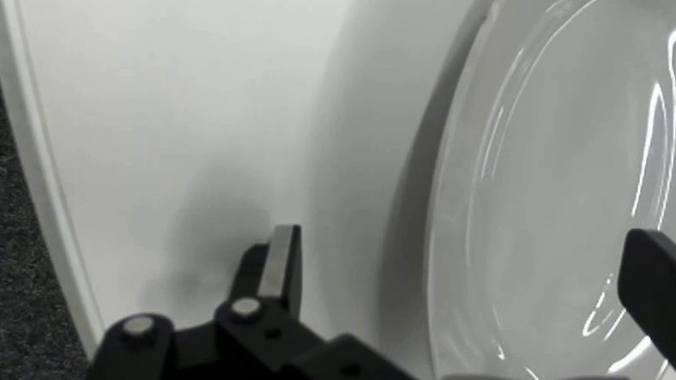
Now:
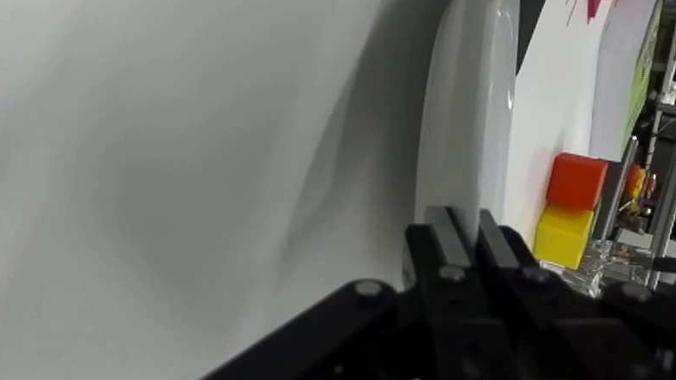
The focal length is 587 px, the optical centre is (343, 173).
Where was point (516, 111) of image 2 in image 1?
out of view
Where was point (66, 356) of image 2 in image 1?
hidden
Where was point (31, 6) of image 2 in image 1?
[268, 102]
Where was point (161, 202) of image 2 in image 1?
[369, 233]
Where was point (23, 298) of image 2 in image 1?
hidden
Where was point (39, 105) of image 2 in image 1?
[278, 169]
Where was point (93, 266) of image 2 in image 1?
[322, 285]
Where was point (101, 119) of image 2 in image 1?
[320, 174]
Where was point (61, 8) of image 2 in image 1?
[287, 99]
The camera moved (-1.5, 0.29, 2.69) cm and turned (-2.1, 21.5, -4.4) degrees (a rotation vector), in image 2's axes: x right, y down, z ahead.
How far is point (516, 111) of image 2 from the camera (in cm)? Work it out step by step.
Same point in image 1: out of view, so can't triangulate
Depth by eye ≈ 43.4 cm
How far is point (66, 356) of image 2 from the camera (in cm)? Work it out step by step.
Same point in image 1: hidden, so can't triangulate
Depth by eye ≈ 13.0 cm
